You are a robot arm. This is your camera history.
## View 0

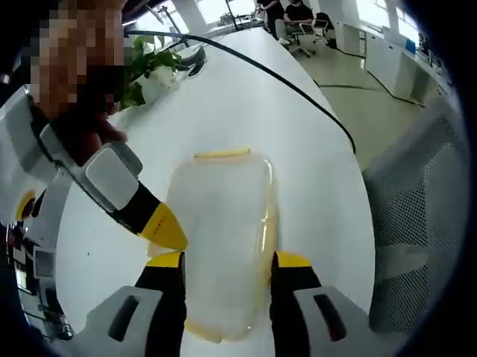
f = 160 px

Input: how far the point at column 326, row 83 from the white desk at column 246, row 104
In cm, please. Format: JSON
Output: {"answer_cm": 193.8}
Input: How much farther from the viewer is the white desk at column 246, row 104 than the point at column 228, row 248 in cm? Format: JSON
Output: {"answer_cm": 13.3}
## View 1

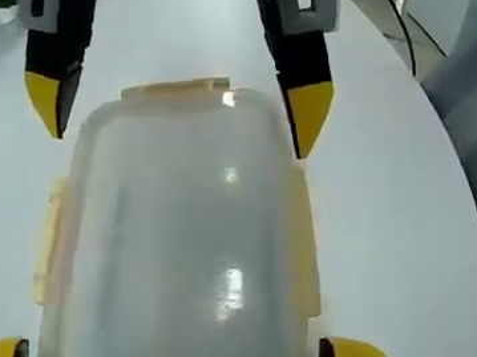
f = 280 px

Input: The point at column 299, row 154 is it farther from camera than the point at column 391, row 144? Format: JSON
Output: {"answer": false}
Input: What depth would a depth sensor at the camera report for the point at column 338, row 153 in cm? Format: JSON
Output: {"answer_cm": 21.4}
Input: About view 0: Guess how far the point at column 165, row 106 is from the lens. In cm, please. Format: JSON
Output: {"answer_cm": 46.4}
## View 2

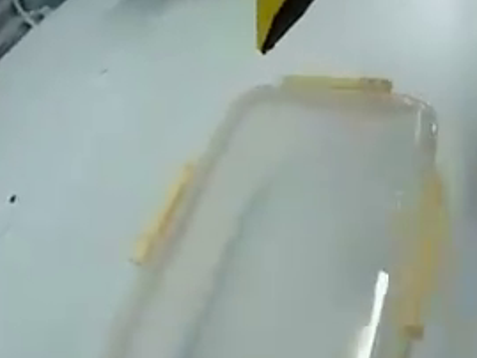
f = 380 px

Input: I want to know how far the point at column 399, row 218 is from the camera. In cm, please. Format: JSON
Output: {"answer_cm": 20.4}
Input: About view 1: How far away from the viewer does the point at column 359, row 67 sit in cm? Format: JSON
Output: {"answer_cm": 27.6}
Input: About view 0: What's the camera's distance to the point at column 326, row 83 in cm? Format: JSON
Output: {"answer_cm": 148.8}
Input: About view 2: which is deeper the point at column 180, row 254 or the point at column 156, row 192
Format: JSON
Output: {"answer": "point at column 156, row 192"}
